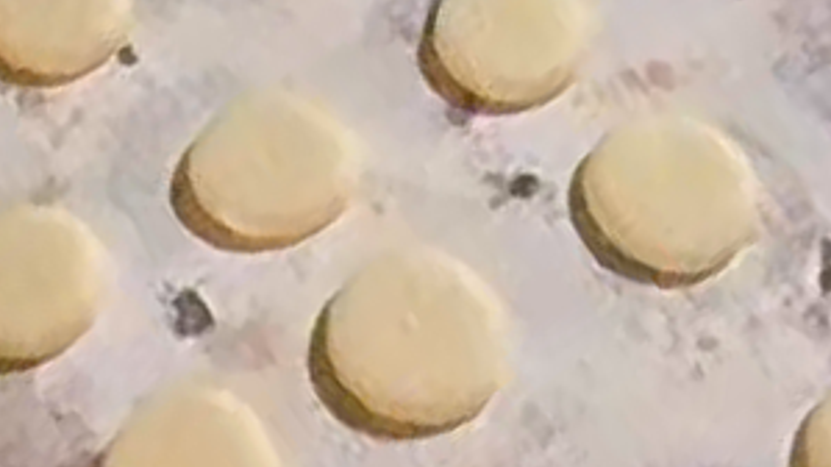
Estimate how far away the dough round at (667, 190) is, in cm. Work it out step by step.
Edge pixels: (575, 197), (760, 197)
True span ≈ 5.6 cm
Apparent span = 760 - 575 = 185 px
Focal length ≈ 1800 px
Depth = focal length × true span / apparent span = 1800 × 5.6 / 185 = 54.5 cm
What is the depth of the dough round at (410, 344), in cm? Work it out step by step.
Edge pixels: (310, 344), (511, 343)
True span ≈ 5.8 cm
Apparent span = √((511 - 310)² + (344 - 343)²) = 201 px
Depth = focal length × true span / apparent span = 1800 × 5.8 / 201 = 51.9 cm
